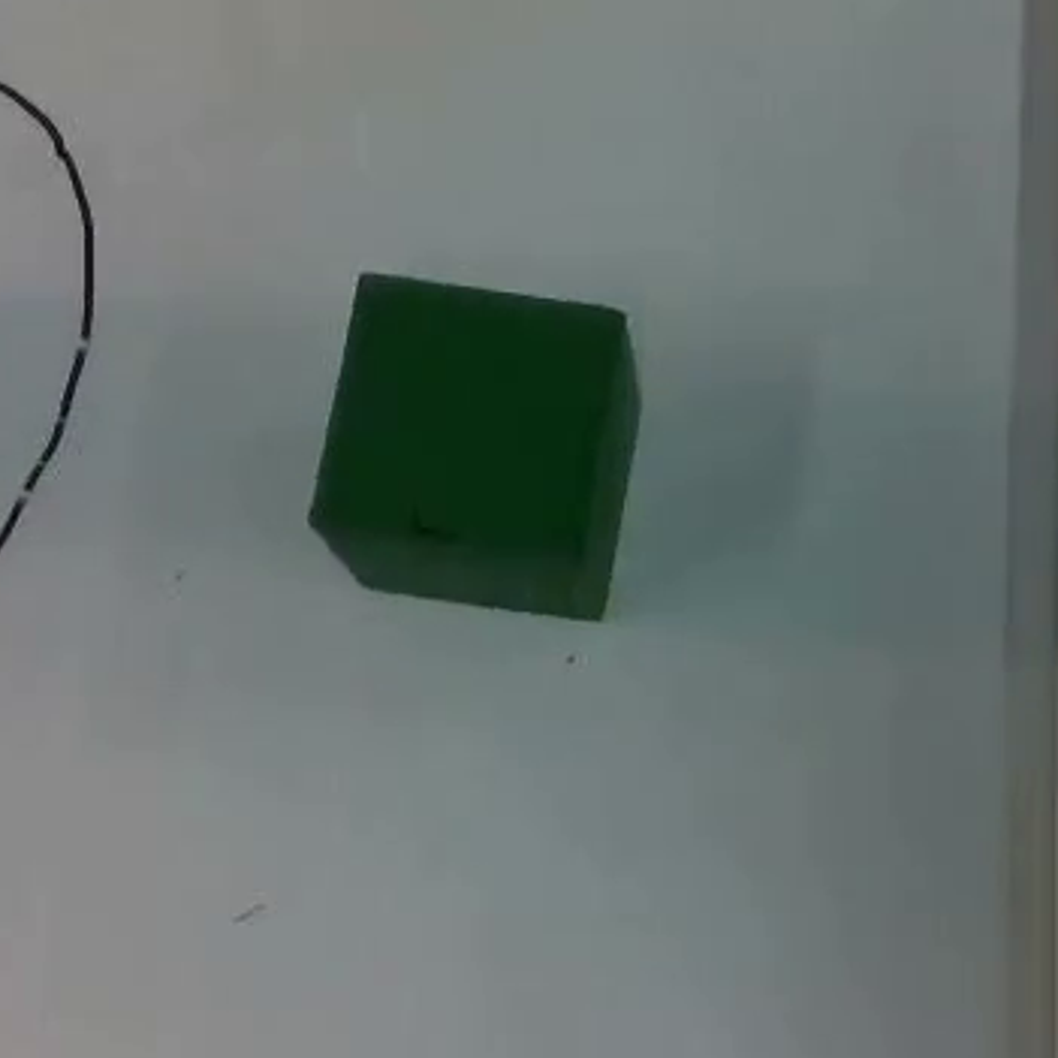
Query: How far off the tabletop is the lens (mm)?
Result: 352 mm
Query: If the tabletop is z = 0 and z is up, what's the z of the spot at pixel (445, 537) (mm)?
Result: 48 mm
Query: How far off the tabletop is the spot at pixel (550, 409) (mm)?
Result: 51 mm
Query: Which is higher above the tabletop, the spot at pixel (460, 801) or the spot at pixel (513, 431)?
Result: The spot at pixel (513, 431)
